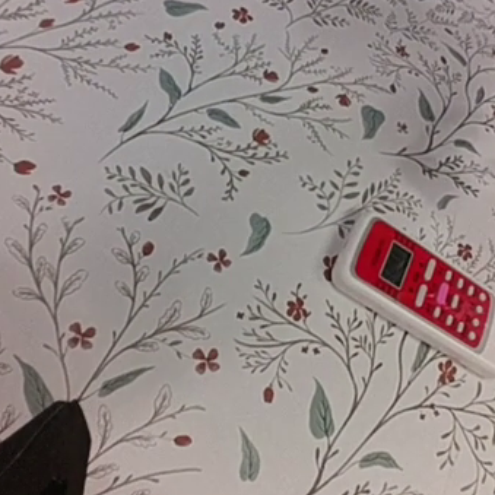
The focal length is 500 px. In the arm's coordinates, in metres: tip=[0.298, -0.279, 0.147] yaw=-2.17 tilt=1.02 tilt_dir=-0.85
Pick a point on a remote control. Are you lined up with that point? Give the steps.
Remote control: at (384, 270)
Where the gripper would land if lowered straight down: (178, 442)
Gap right in the picture ≈ 0.108 m
Gap up in the picture ≈ 0.098 m
Picture right, in the arm's axes = (cos(yaw), sin(yaw)) = (cos(-2.17), sin(-2.17)) = (-0.564, -0.826)
Picture up, in the arm's axes = (-sin(yaw), cos(yaw)) = (0.826, -0.564)
Move = gap right × picture right + gap up × picture up = 0.108 × (-0.564, -0.826) + 0.098 × (0.826, -0.564) = (0.020, -0.144) m
Target = tip + move = (0.298, -0.279) + (0.020, -0.144) = (0.318, -0.423) m
Distance to move = √(0.020² + (-0.144)²) = 0.145 m
Lined up (within 0.02 m)? 0.145 ≥ 0.02, so no
